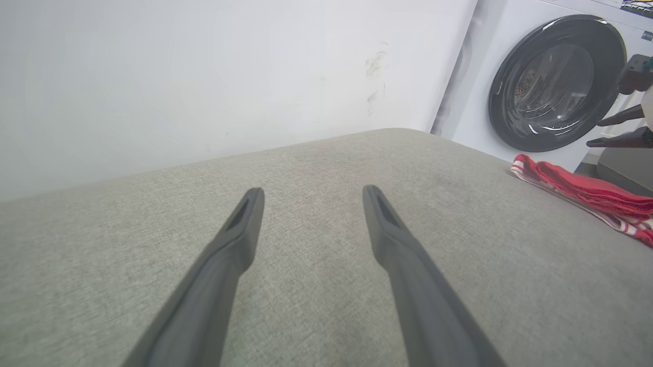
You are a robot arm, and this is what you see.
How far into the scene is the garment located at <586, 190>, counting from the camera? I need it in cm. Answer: 32.0 centimeters
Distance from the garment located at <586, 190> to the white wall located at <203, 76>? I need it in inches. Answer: 23.3 inches
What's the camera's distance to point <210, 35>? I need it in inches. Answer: 15.5 inches
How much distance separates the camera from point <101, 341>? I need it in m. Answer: 0.106 meters
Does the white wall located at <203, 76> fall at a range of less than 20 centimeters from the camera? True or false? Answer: False
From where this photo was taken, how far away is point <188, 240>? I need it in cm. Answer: 16.9 centimeters
